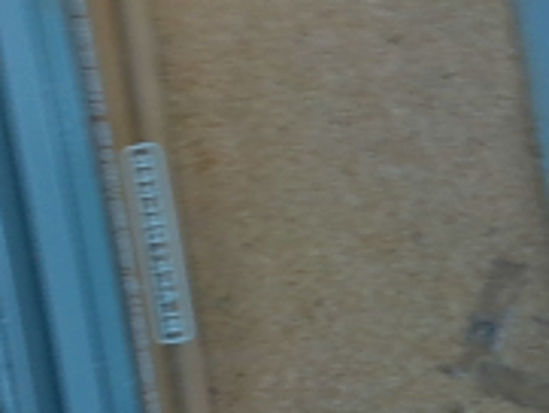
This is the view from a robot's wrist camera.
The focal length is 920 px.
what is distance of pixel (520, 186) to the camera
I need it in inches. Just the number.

11

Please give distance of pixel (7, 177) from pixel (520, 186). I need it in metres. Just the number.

0.16

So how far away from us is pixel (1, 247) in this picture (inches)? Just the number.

11

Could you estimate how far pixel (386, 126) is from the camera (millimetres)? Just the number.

305

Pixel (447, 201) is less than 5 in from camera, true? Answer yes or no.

no

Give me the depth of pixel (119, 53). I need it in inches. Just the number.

13

